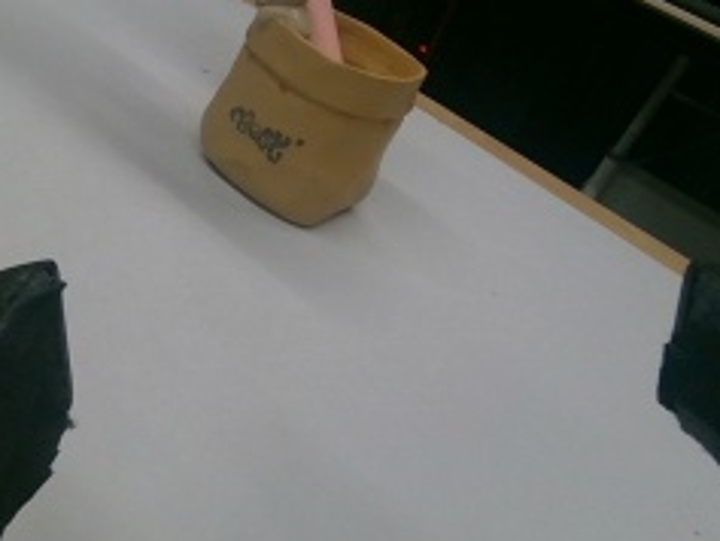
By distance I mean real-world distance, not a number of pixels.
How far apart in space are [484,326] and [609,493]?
8.2cm

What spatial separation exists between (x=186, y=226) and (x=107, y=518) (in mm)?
131

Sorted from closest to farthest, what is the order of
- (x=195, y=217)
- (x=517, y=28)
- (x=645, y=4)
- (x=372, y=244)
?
1. (x=195, y=217)
2. (x=372, y=244)
3. (x=645, y=4)
4. (x=517, y=28)

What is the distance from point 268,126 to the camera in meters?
0.27

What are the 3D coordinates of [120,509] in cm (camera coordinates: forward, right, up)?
(16.1, -5.9, -5.9)

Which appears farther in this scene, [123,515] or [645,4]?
[645,4]

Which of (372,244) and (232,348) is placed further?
(372,244)

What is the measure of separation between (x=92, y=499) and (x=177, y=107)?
0.23 metres

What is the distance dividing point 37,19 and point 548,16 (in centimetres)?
161.2

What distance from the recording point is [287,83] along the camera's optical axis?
0.26 meters

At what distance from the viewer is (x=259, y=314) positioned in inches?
9.36

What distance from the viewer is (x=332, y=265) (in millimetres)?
282

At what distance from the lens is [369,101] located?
263mm

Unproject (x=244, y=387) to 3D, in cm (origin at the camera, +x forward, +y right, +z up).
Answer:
(20.9, -3.7, -3.7)

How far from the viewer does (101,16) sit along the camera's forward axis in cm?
39.7

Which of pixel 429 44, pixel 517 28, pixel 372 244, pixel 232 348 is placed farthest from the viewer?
pixel 429 44

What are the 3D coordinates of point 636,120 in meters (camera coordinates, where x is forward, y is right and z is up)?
(1.580, 0.644, 0.354)

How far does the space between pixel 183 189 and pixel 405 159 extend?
0.16 metres

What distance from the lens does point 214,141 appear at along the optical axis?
0.29 m

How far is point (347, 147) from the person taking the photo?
0.905 ft

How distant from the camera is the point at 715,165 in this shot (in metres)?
1.61

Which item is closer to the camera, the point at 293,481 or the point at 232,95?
the point at 293,481

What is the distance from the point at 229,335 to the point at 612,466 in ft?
0.48
